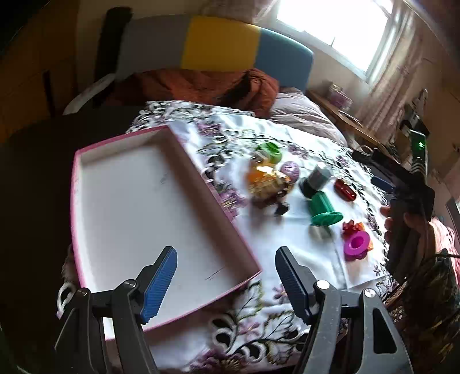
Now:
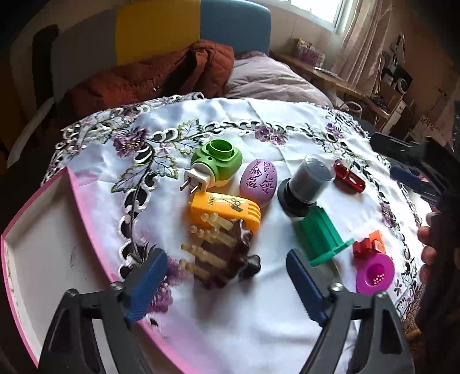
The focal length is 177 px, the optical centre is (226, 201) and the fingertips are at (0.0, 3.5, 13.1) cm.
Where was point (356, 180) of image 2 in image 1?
[350, 192]
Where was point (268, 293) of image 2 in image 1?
[289, 227]
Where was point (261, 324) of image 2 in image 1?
[284, 243]
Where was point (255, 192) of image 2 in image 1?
[288, 173]
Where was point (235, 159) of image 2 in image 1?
[279, 155]
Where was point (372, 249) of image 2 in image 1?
[355, 228]
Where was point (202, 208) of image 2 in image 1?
[262, 171]
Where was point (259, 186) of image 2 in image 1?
[291, 172]
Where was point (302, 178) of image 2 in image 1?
[314, 174]
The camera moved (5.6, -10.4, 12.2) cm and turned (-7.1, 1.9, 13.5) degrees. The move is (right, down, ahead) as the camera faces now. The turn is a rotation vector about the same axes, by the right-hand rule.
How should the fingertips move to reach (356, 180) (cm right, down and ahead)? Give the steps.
Same point in image 1: (350, 192)
Lens distortion: too large to triangulate
Depth by eye ≈ 24.6 cm
Right of the camera ≈ 22.6 cm
Down from the camera ≈ -3.6 cm
Offset = (right, down, depth) - fingertips = (22.6, -3.6, 24.6) - (0.0, 3.5, 13.1) = (22.6, -7.1, 11.5) cm
Between the fingers? no
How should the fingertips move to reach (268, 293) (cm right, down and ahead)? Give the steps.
Same point in image 1: (289, 227)
Lens distortion: too large to triangulate
Depth by eye ≈ 15.4 cm
Right of the camera ≈ 4.1 cm
Down from the camera ≈ 9.0 cm
Offset = (right, down, depth) - fingertips = (4.1, 9.0, 15.4) - (0.0, 3.5, 13.1) = (4.1, 5.5, 2.3) cm
Between the fingers? no
